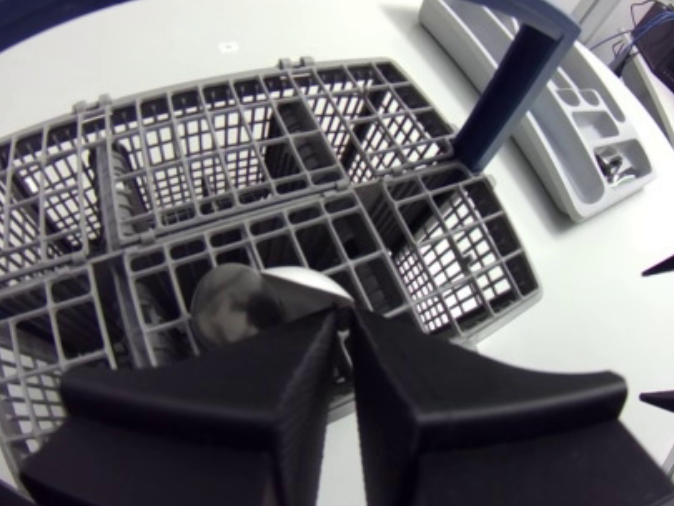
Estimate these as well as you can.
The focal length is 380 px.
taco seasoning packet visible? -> No.
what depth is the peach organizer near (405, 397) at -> Not in frame.
The organizer near (578, 133) to the surface at (190, 227), how far? -> 417 mm.
